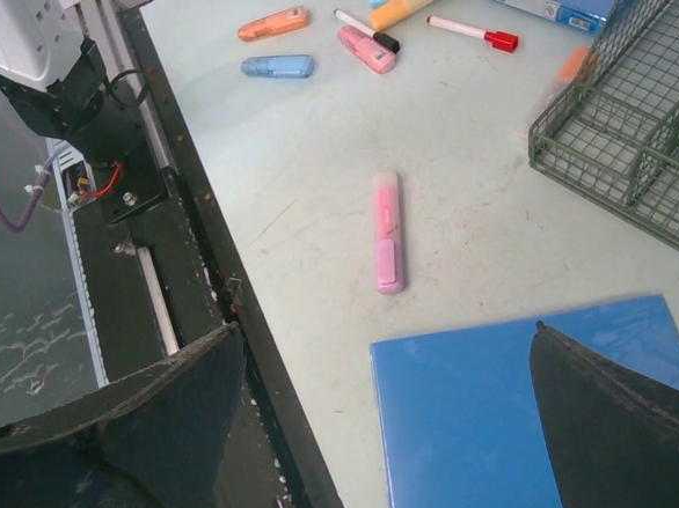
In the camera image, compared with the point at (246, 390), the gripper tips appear higher.
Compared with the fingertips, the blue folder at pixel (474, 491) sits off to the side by 2 inches right.
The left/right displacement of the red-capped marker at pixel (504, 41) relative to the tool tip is 5 inches right.
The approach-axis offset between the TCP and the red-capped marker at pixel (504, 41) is 16 inches.
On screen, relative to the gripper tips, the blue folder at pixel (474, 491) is lower.
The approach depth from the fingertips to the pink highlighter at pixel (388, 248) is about 8 inches.
